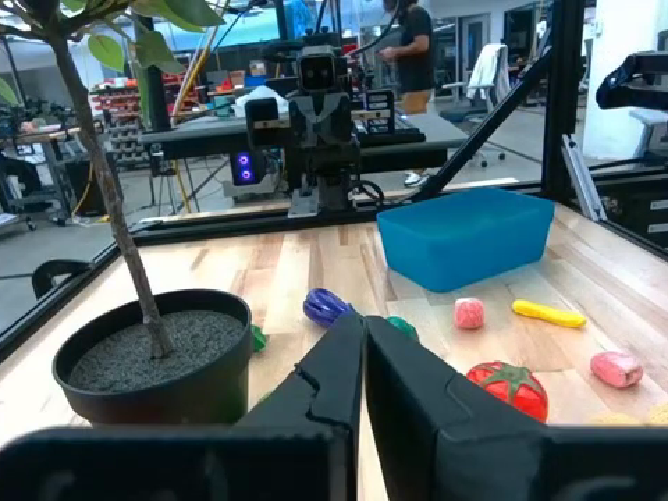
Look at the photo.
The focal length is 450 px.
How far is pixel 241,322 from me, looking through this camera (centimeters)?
~39 centimeters

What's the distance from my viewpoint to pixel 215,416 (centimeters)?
~32 centimeters

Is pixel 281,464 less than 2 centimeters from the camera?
nope

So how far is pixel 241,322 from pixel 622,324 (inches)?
~17 inches

